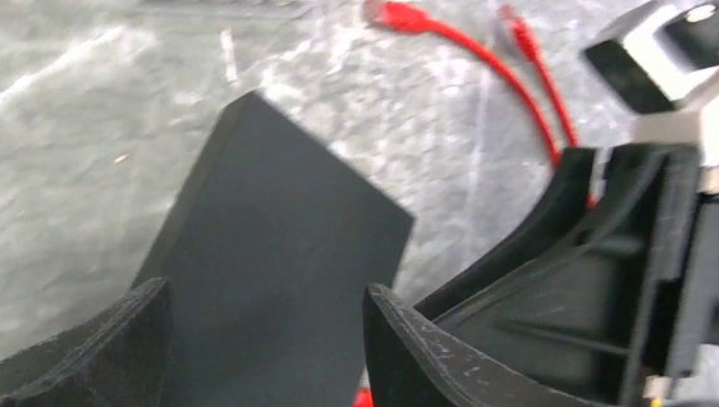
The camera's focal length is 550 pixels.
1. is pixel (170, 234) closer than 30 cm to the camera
yes
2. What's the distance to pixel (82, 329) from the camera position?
9.8 cm
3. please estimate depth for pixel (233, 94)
23.6 cm
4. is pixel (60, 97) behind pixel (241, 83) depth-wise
no
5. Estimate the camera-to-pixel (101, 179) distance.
19.4 cm
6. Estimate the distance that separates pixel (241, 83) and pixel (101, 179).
7.6 cm
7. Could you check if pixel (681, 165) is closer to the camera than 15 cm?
no
